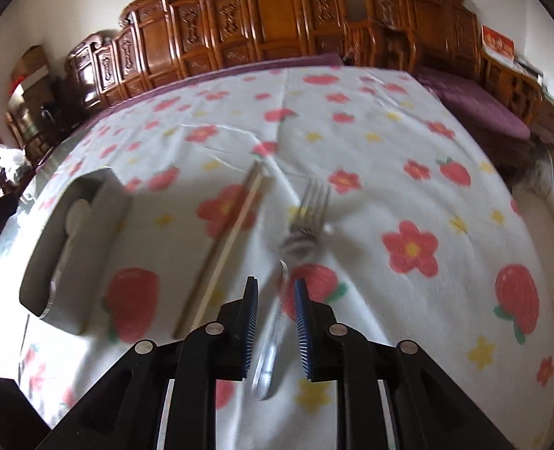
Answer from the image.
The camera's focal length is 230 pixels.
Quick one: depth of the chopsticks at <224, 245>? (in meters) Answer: The distance between the lens and the chopsticks at <224, 245> is 0.206 m.
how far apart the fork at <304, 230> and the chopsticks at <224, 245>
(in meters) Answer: Taking depth into account, the fork at <304, 230> and the chopsticks at <224, 245> are 0.072 m apart.
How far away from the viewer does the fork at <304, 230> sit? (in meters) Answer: The camera sees the fork at <304, 230> at a depth of 0.202 m.
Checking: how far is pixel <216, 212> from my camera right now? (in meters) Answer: The depth of pixel <216, 212> is 0.232 m.
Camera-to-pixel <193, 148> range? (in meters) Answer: Pixel <193, 148> has a depth from the camera of 0.318 m.
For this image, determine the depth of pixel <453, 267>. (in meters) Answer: The camera is separated from pixel <453, 267> by 0.158 m.
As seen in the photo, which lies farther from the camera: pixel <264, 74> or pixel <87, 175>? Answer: Of pixel <264, 74> and pixel <87, 175>, the camera is farther from pixel <264, 74>.
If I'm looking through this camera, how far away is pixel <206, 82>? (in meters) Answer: Along the camera's viewing axis, pixel <206, 82> is 0.535 m out.
